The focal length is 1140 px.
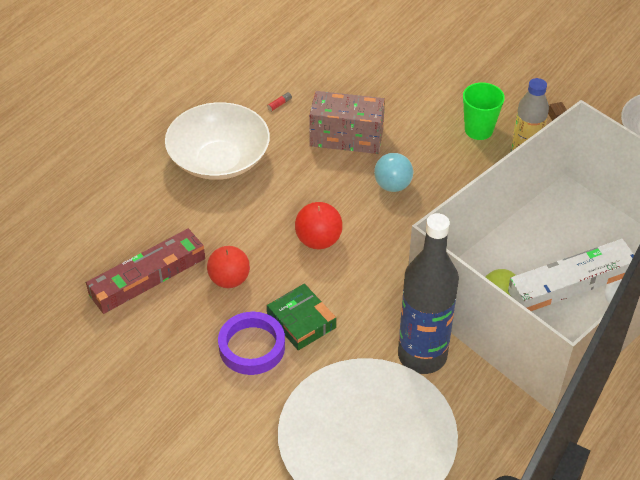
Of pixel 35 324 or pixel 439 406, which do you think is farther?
pixel 35 324

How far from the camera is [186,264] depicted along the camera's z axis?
1.835 metres

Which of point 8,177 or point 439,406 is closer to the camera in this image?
point 439,406

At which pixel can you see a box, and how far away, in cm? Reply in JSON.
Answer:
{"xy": [145, 270], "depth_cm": 179.7}

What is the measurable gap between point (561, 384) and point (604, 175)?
0.453 meters

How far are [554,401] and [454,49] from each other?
82.6 centimetres

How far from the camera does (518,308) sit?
1585 millimetres

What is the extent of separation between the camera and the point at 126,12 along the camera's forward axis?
2.279 meters

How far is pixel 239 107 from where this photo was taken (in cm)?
202.7

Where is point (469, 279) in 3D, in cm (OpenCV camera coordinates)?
(21.5, 5.7, 164.0)

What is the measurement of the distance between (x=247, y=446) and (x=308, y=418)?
0.318ft

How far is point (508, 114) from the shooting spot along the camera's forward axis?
6.837 ft

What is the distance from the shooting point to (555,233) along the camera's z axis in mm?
1890

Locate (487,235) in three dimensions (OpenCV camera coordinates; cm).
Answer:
(27.8, -0.7, 188.8)

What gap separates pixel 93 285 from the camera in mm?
1777

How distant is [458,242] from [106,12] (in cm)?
91.8

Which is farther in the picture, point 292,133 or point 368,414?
point 292,133

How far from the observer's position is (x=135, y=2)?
2.301 m
